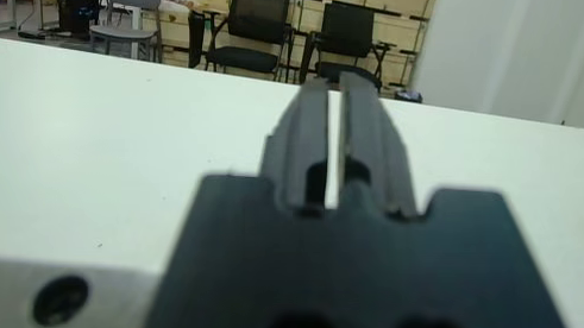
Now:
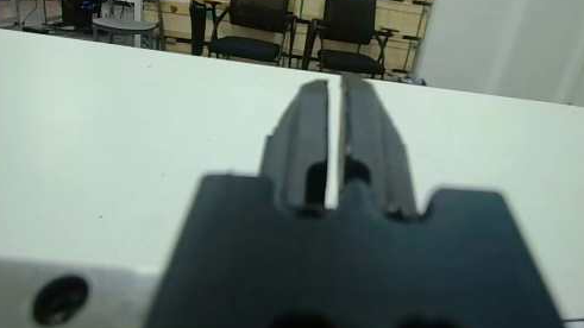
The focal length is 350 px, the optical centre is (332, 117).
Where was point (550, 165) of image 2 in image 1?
[548, 187]
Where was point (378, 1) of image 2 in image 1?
[376, 16]
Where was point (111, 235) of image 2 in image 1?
[103, 256]
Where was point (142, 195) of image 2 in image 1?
[136, 213]
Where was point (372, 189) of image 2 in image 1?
on the gripper
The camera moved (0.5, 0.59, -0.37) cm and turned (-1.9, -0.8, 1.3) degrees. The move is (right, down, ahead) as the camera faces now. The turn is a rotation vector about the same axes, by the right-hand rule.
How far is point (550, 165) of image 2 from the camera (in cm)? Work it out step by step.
In image 1: (548, 187)
Lens distortion: small
Without the rotation = (548, 187) rotated by (1.9, 0.8, -1.3) degrees = (555, 171)
Shift in y = 171 - 165 = 6 px, too small to triangulate
Depth ≈ 44.0 cm
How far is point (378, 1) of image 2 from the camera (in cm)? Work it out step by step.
In image 1: (376, 16)
Lens distortion: small
Without the rotation = (376, 16) rotated by (1.9, 0.8, -1.3) degrees = (379, 2)
Shift in x = 379 - 378 = 1 px, too small to triangulate
Depth ≈ 273.9 cm
